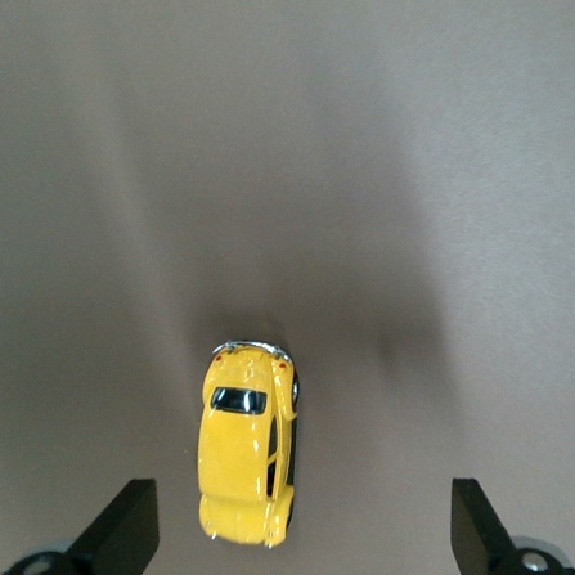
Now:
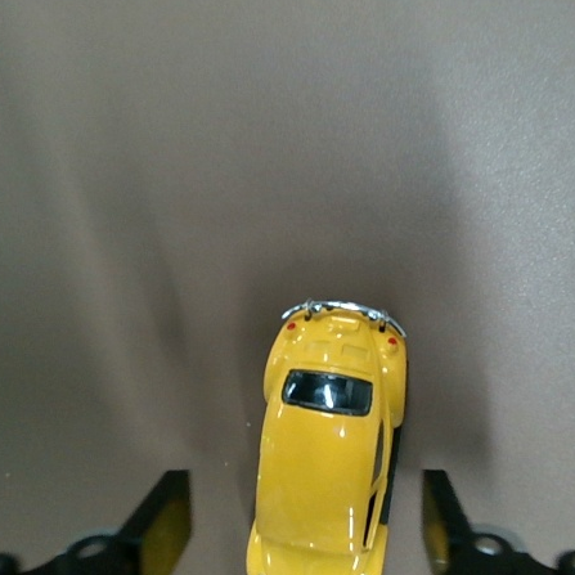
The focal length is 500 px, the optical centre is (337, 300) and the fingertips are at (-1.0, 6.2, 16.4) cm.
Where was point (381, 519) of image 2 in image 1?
[286, 478]
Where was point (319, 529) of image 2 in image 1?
[239, 488]
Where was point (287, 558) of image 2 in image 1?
[224, 511]
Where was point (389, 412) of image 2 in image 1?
[280, 410]
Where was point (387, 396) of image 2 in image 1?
[279, 400]
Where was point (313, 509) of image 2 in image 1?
[234, 476]
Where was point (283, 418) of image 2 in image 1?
[213, 419]
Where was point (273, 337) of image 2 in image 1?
[208, 365]
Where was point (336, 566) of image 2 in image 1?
[254, 513]
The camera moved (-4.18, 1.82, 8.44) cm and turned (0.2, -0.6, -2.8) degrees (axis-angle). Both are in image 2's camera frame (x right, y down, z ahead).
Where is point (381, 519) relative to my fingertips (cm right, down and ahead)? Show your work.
Same point in image 1: (286, 478)
Lens distortion: small
Without the rotation = (286, 478) rotated by (-0.2, 0.6, 2.8) degrees = (283, 477)
Disparity in x = 283 − 381 = -98 px
Pixels from centre = 283 − 337 = -54 px
Depth = (focal length × move right − pixels from centre × move ahead) ÷ disparity = (500 × (-4.18) − (-54) × 8.44) ÷ (-98) = (-2090 − (-455.76)) ÷ (-98) = -1634.24 ÷ (-98) = 16.7 cm
Right of the camera = (x − centre x) × depth ÷ focal length = (381 − 337) × 16.7 ÷ 500 = 1.5 cm
Down from the camera = (y − centre y) × depth ÷ focal length = (519 − 300) × 16.7 ÷ 500 = 7.3 cm
From the fingertips = (right, down, depth) − fingertips = (1.5, 7.3, 16.7) − (-1.0, 6.2, 16.4) = (2.5, 1.1, 0.3) cm
Is that point where the fingertips would close? maybe
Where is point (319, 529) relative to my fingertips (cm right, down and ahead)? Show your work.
Same point in image 1: (239, 488)
Lens distortion: small
Without the rotation = (239, 488) rotated by (-0.2, 0.6, 2.8) degrees = (235, 485)
Disparity in x = 235 − 319 = -84 px
Pixels from centre = 235 − 337 = -102 px
Depth = (focal length × move right − pixels from centre × move ahead) ÷ disparity = (500 × (-4.18) − (-102) × 8.44) ÷ (-84) = (-2090 − (-860.88)) ÷ (-84) = -1229.12 ÷ (-84) = 14.6 cm
Right of the camera = (x − centre x) × depth ÷ focal length = (319 − 337) × 14.6 ÷ 500 = -0.5 cm
Down from the camera = (y − centre y) × depth ÷ focal length = (529 − 300) × 14.6 ÷ 500 = 6.7 cm
From the fingertips = (right, down, depth) − fingertips = (-0.5, 6.7, 14.6) − (-1.0, 6.2, 16.4) = (0.5, 0.5, -1.8) cm
Is that point where the fingertips would close? yes
